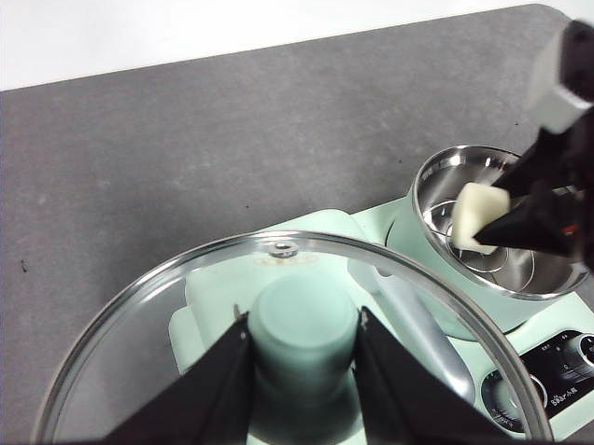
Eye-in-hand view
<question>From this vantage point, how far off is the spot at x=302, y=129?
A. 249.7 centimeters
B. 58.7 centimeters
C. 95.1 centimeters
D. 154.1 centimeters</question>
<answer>B. 58.7 centimeters</answer>
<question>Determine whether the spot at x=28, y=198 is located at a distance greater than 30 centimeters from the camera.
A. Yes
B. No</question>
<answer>A. Yes</answer>
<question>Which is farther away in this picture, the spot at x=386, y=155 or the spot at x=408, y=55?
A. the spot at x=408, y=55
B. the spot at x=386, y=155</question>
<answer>A. the spot at x=408, y=55</answer>
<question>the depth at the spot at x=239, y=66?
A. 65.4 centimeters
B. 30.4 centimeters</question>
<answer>A. 65.4 centimeters</answer>
